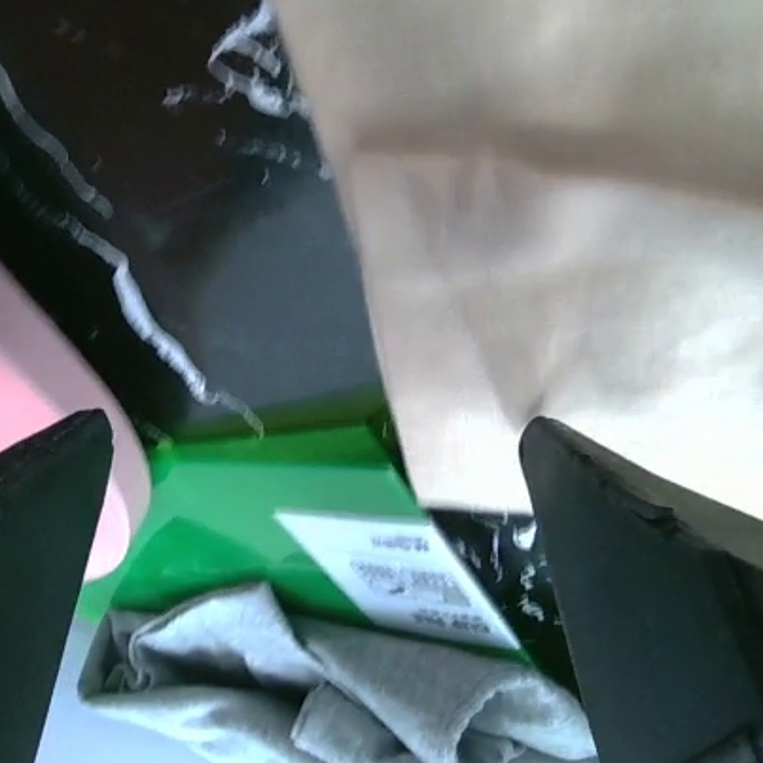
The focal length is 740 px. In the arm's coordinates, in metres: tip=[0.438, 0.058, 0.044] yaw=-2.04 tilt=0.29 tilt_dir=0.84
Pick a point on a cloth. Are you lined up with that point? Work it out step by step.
Cloth: at (271, 692)
Going straight down, the gripper lands at: (350, 336)
Offset right in the image ≈ -0.023 m
Offset up in the image ≈ -0.208 m
Image right, in the arm's axes = (cos(yaw), sin(yaw)) = (cos(-2.04), sin(-2.04)) = (-0.452, -0.892)
Image up, in the arm's axes = (-sin(yaw), cos(yaw)) = (0.892, -0.452)
Move = offset right * image right + offset up * image up = -0.023 * (-0.452, -0.892) + (-0.208) * (0.892, -0.452) = (-0.175, 0.115) m
Target = tip + move = (0.438, 0.058) + (-0.175, 0.115) = (0.263, 0.173) m
Distance to move = sqrt((-0.175)^2 + 0.115^2) = 0.209 m
Lined up (within 0.02 m)? 0.209 >= 0.02, so no
